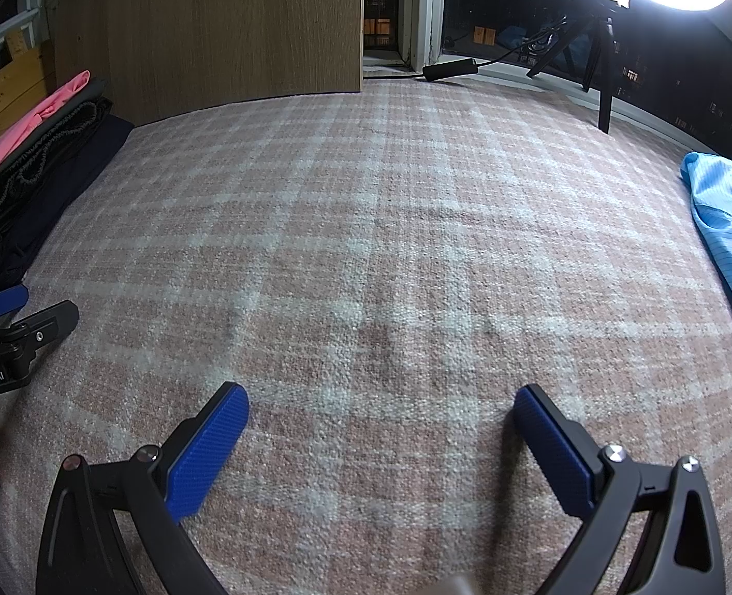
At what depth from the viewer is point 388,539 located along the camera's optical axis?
7.8 cm

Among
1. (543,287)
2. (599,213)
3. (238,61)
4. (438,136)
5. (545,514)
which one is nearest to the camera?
(545,514)

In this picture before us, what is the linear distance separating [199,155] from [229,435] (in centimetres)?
23.7

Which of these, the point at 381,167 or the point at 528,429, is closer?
the point at 528,429

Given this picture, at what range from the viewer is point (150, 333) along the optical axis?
12.4 cm

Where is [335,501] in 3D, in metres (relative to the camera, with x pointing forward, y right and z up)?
(0.086, -0.010, -0.065)

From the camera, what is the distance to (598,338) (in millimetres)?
116

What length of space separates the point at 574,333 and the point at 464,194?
10.2 centimetres

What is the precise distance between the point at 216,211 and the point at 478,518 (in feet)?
0.657

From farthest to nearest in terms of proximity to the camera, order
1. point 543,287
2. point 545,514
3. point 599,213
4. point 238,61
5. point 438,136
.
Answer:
point 238,61 → point 438,136 → point 599,213 → point 543,287 → point 545,514

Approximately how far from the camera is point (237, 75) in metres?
0.299

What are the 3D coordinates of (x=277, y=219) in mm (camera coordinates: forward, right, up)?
(165, -48, 42)

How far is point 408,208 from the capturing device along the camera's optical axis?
167mm

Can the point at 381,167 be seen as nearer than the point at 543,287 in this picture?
No

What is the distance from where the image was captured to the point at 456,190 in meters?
0.178

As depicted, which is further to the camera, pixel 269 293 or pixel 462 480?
pixel 269 293

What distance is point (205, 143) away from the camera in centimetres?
23.9

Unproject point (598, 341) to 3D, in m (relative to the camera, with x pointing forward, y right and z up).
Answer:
(0.115, 0.104, -0.020)

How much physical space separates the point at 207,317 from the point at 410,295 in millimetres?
89

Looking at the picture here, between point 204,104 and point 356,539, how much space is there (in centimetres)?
46.0

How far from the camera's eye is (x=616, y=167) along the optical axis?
21.7 centimetres

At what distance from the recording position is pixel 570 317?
0.123 metres

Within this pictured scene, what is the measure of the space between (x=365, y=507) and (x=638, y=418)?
0.117 metres
